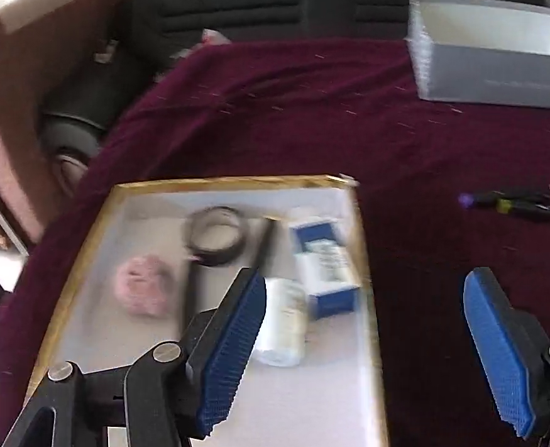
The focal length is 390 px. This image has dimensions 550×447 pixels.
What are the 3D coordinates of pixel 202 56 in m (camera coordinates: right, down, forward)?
(-0.152, -0.312, 0.687)

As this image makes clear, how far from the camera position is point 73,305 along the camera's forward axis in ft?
0.908

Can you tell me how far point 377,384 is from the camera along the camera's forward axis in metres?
0.205

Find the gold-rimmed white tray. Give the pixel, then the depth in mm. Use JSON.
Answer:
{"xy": [233, 182], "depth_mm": 352}

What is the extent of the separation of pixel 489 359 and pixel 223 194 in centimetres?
30.2

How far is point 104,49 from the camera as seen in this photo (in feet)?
4.680

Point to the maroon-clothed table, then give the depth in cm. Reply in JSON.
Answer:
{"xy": [296, 105], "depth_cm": 51.6}

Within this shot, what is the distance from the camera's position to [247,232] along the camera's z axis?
34.2 centimetres

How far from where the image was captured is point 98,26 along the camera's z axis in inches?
55.41

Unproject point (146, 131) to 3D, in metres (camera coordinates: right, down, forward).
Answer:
(-0.182, -0.120, 0.503)

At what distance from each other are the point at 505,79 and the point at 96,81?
53.91 inches

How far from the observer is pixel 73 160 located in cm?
127.6

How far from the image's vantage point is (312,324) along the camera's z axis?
28.3 centimetres

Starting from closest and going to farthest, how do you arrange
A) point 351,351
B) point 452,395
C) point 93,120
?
point 452,395, point 351,351, point 93,120

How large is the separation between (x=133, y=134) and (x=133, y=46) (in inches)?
49.39

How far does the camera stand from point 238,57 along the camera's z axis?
670 mm

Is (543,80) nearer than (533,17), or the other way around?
(543,80)

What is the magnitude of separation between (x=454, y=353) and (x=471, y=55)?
379 millimetres

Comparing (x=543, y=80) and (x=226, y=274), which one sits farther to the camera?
(x=543, y=80)
